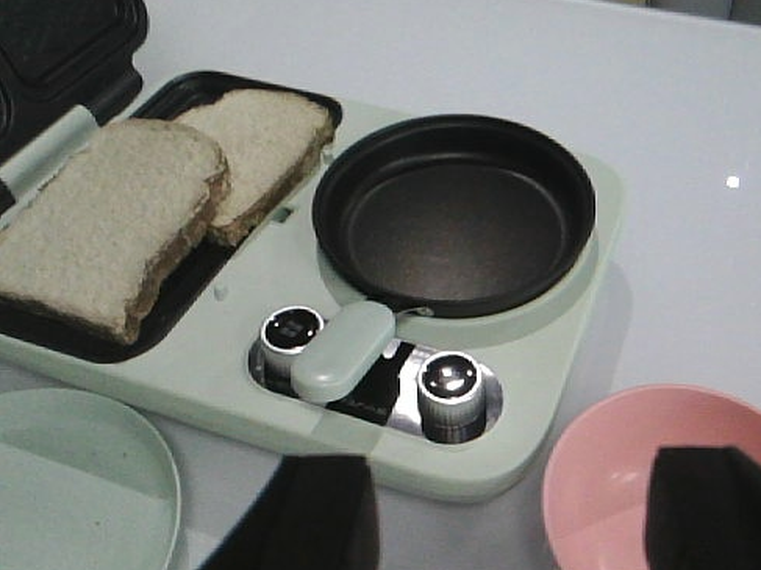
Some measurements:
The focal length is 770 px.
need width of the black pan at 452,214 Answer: 163 millimetres
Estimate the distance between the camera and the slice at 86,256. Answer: 414 millimetres
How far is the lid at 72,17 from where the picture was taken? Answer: 505 millimetres
